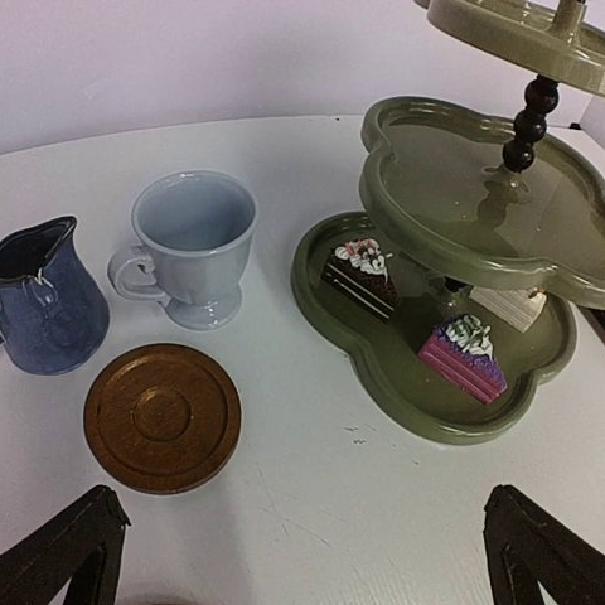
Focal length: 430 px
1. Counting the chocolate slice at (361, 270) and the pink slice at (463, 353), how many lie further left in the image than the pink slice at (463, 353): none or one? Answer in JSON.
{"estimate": "one"}
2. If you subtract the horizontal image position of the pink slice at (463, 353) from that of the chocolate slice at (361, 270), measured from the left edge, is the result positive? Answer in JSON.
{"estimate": "no"}
